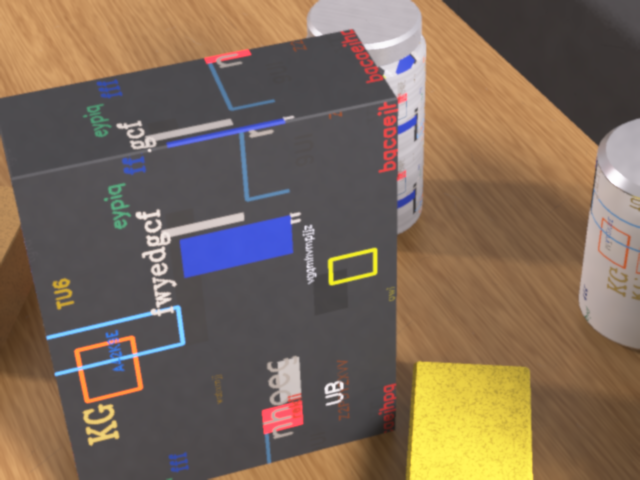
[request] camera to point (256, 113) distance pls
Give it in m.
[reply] approx. 0.564 metres
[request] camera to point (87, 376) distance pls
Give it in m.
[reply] approx. 0.614 metres
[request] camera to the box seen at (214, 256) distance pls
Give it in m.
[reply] approx. 0.593 metres
